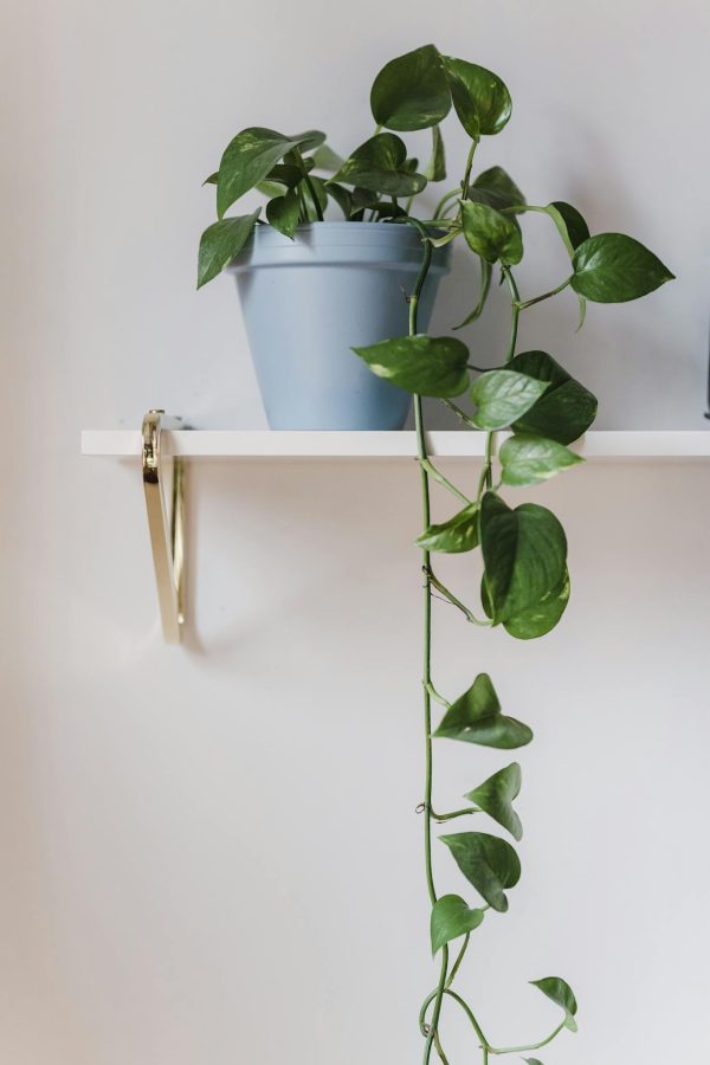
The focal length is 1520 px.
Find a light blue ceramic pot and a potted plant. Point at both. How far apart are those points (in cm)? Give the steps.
Light blue ceramic pot: at (330, 318), depth ≈ 108.9 cm
Potted plant: at (498, 407), depth ≈ 100.1 cm
Gap in the image plane ≈ 13.3 cm
Depth gap = 108.9 − 100.1 = 8.8 cm
Straight-line distance = √(gap in the image plane² + depth gap²) = √(13.3² + 8.8²) = 15.9 cm
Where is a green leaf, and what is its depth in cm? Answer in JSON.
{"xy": [520, 555], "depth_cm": 98.2}
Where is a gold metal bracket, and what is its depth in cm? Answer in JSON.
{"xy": [166, 523], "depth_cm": 119.4}
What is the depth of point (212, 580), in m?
1.254
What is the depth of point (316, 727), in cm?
126.5
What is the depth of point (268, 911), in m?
1.272
